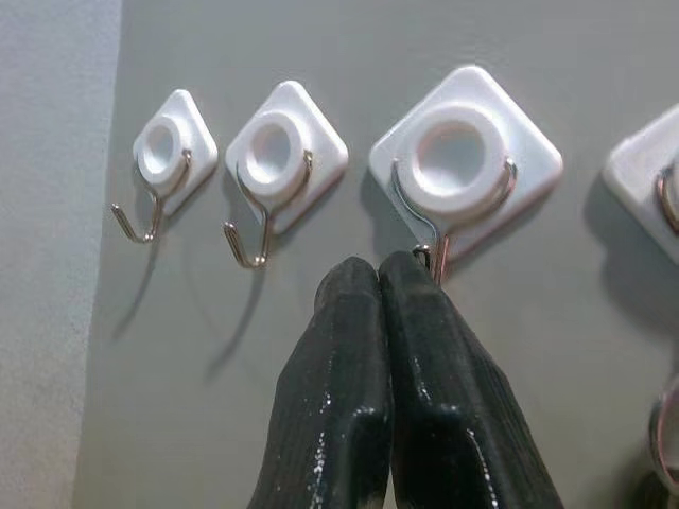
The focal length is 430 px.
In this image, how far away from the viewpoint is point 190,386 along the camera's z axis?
0.519 ft

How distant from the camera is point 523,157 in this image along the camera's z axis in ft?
0.318

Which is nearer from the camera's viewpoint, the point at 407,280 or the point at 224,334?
the point at 407,280

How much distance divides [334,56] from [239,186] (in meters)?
0.051

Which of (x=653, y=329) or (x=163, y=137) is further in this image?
(x=163, y=137)

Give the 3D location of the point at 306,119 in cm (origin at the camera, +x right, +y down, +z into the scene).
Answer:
(-1.0, -3.9, 12.7)

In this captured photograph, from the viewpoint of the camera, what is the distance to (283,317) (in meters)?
0.135

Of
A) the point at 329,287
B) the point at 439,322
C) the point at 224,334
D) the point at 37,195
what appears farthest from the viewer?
the point at 37,195

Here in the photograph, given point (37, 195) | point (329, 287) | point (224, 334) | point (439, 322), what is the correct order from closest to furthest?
point (439, 322), point (329, 287), point (224, 334), point (37, 195)

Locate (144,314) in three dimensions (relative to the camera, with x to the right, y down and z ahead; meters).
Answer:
(-0.078, 0.026, 0.172)

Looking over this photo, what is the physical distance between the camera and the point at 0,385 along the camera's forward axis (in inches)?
9.01

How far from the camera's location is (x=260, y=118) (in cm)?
13.4

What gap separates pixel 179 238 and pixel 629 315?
0.141m

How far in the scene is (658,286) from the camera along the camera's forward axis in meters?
0.085

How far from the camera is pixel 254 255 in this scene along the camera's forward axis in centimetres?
14.0

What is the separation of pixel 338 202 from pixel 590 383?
0.076 m

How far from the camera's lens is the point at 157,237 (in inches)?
6.58

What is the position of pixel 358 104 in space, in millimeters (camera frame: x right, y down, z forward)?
(5, -41, 120)

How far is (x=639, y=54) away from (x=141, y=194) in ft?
0.539

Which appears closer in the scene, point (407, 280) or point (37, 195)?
point (407, 280)

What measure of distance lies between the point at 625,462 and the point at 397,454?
0.055 meters

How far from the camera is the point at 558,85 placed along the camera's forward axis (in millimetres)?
92

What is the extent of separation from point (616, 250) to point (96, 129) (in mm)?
200
